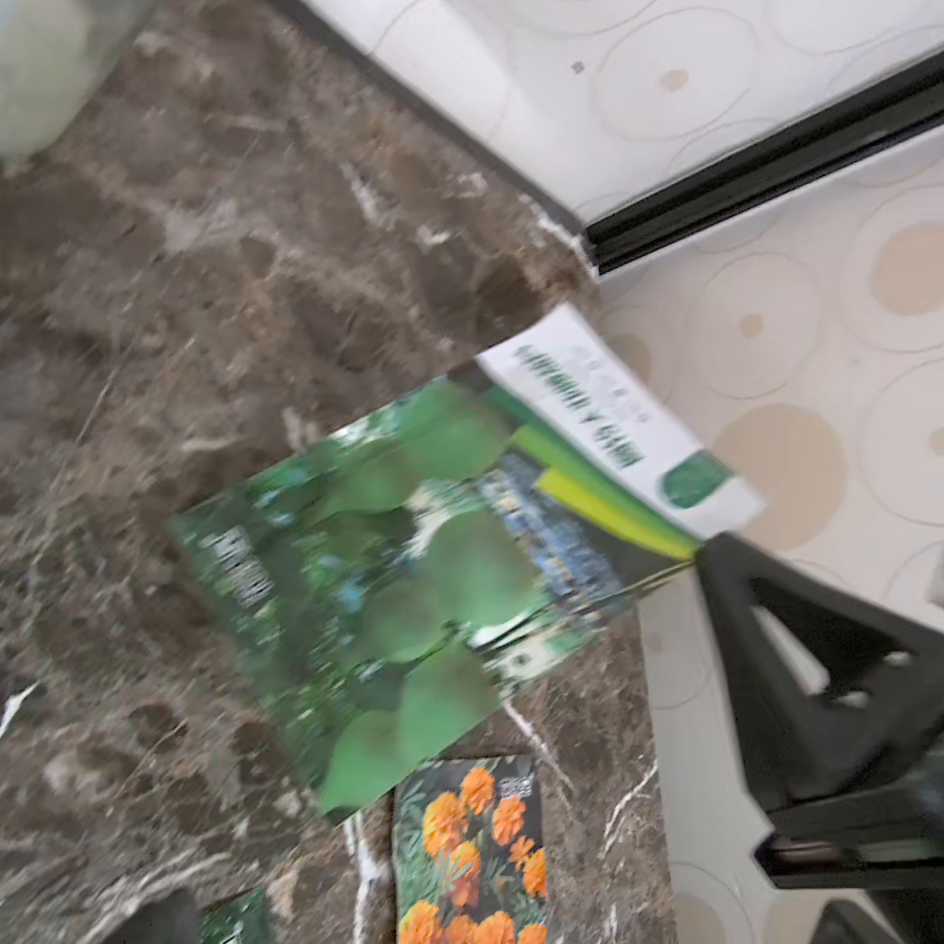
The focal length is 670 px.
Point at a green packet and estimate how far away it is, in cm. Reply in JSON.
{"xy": [413, 566], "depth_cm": 22.6}
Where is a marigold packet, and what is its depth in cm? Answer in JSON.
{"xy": [473, 870], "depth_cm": 32.5}
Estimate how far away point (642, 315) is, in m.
0.574
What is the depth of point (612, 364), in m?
0.271
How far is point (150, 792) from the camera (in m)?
0.213
